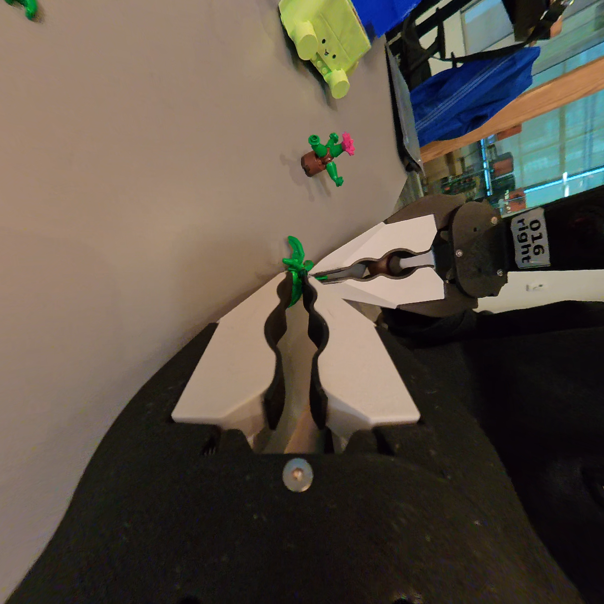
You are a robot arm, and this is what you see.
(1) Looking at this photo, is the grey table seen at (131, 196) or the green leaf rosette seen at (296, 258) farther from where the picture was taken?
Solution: green leaf rosette
